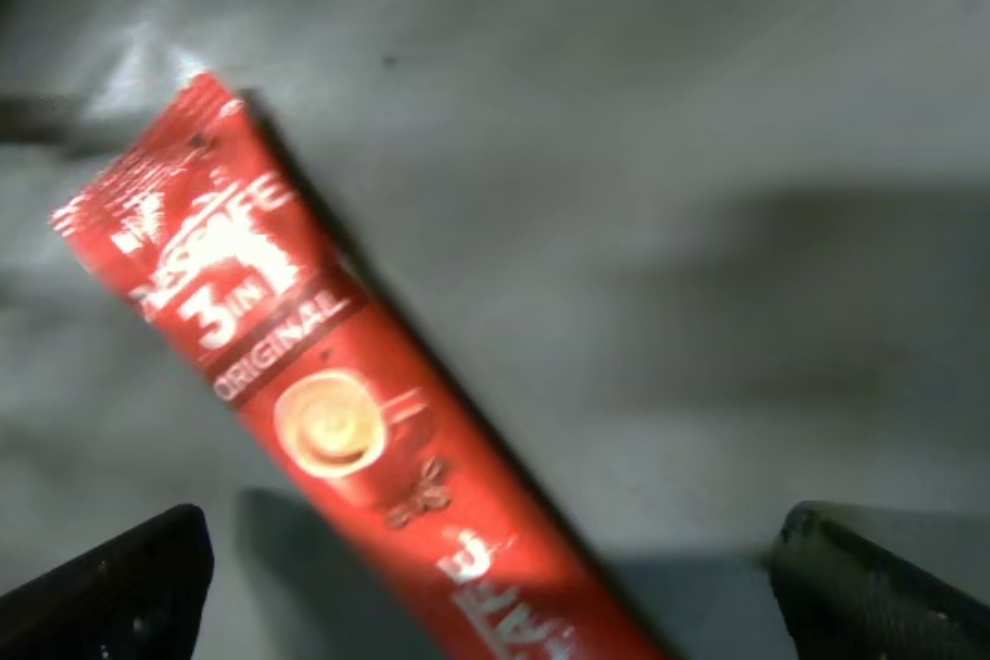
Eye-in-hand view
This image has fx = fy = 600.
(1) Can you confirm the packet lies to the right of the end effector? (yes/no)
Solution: no
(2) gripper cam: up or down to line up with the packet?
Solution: up
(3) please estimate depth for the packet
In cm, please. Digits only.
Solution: 8.6
